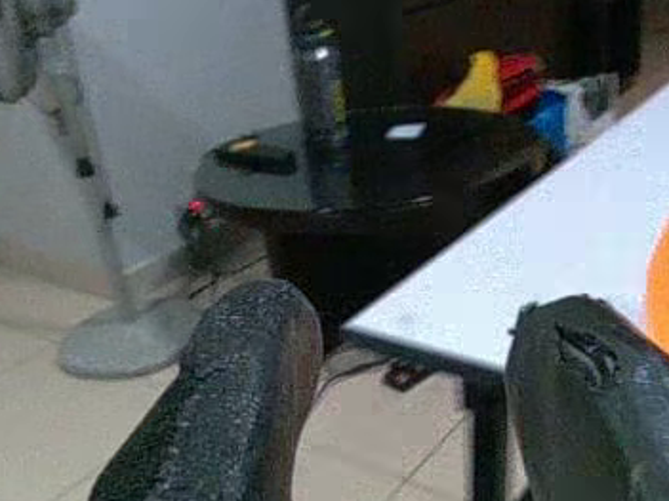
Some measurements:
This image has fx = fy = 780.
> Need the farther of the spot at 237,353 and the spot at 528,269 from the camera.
The spot at 528,269
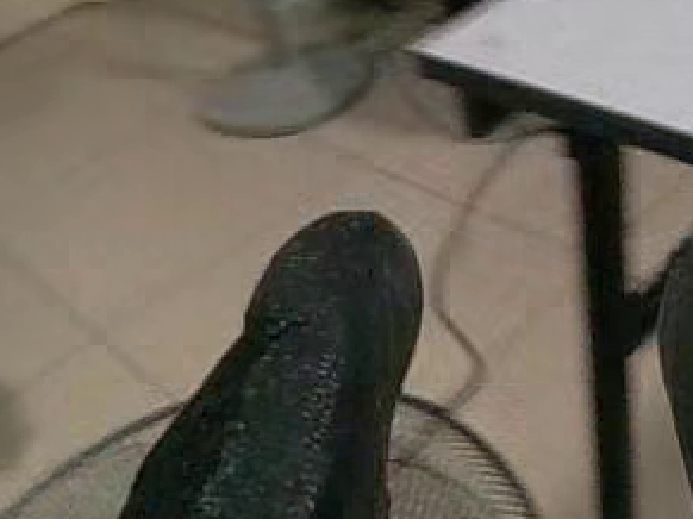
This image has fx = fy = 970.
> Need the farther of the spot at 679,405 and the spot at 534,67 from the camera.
The spot at 534,67
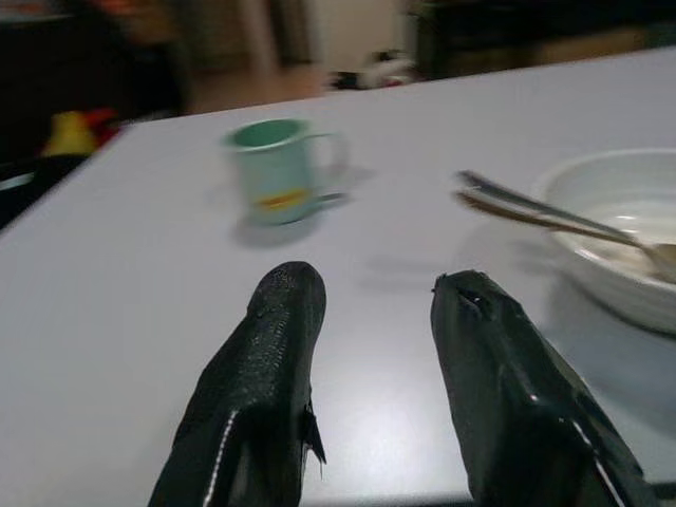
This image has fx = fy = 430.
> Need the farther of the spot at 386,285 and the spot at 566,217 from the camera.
The spot at 386,285
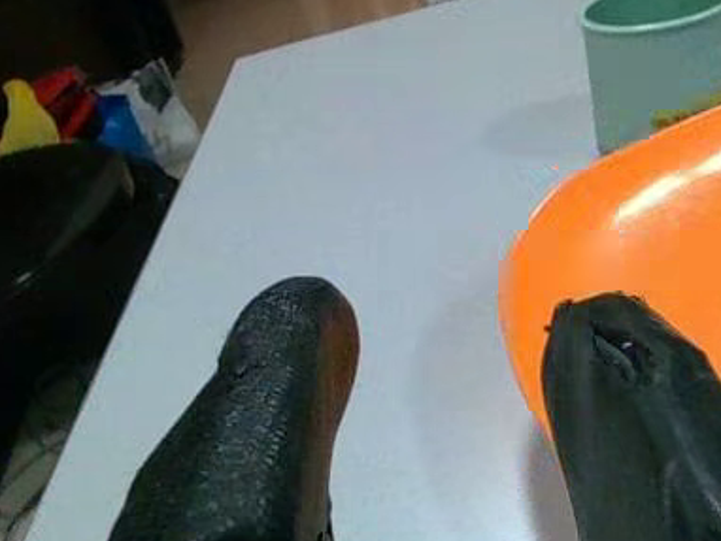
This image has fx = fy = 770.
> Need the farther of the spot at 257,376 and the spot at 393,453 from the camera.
The spot at 393,453
